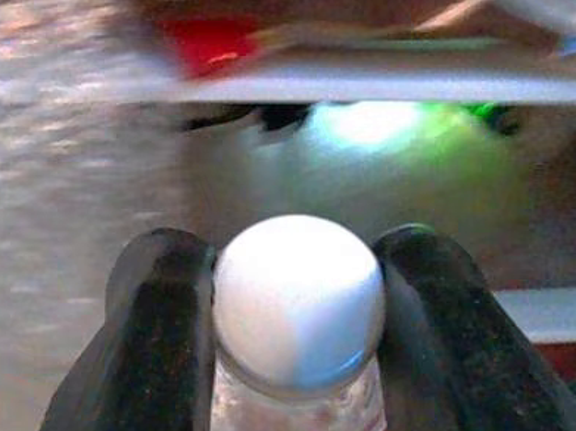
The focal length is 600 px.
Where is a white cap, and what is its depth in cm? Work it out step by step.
Location: (296, 280)
Endpoints: (299, 215), (299, 392)
Apparent size = 392 − 215 = 177 px
Real size ≈ 2.7 cm
Distance from the camera = focal length × real size / apparent size = 600 × 2.7 / 177 = 9.2 cm
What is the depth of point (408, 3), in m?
0.21
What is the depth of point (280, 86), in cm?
20.1
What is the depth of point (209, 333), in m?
0.08
